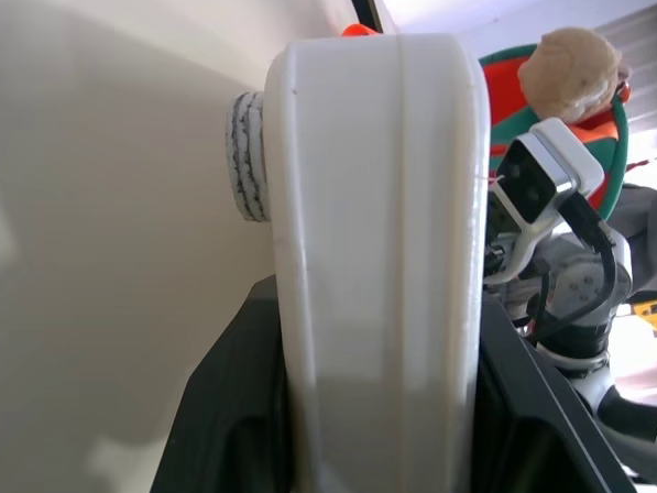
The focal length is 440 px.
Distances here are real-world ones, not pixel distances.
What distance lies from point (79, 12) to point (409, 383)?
122 millimetres

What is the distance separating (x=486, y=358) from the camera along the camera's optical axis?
0.208 ft

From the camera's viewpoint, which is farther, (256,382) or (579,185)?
(579,185)

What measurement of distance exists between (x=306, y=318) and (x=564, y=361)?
1.127ft

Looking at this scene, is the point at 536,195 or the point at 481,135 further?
the point at 536,195

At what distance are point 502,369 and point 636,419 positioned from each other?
0.389 meters

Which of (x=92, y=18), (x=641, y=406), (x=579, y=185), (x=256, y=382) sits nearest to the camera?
(x=256, y=382)

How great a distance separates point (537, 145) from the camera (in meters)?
0.237

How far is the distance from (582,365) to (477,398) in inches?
13.12

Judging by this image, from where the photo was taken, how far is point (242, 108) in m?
0.069

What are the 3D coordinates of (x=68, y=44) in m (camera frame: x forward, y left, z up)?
(0.108, 0.065, 0.051)

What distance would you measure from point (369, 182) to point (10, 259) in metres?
0.072

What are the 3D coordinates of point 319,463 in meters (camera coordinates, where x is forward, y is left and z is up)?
(0.062, 0.001, -0.032)

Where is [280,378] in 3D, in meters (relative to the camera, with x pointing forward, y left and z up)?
(0.062, 0.007, -0.019)

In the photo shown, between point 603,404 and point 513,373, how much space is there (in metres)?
0.383

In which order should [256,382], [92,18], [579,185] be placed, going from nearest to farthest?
[256,382] < [92,18] < [579,185]

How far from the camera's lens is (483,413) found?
0.060 m

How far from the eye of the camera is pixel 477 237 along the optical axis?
0.197ft

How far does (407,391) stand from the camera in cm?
6.0

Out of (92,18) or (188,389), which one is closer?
(188,389)

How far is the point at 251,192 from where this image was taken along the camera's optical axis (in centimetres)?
6.9

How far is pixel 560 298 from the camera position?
0.304 metres

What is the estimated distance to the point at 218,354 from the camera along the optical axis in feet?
0.212
